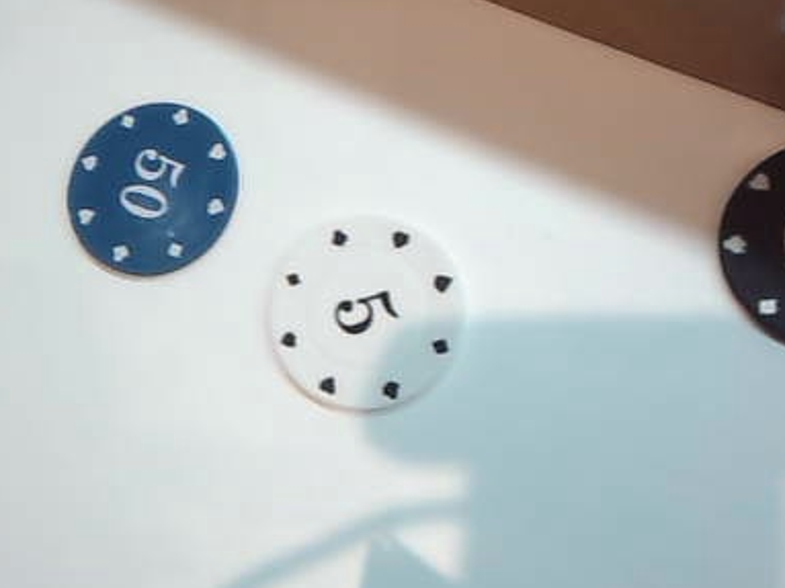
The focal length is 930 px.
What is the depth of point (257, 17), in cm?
20.3
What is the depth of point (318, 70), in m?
0.197
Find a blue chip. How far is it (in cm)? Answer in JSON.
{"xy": [152, 187], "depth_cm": 19.8}
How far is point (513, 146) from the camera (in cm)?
18.2
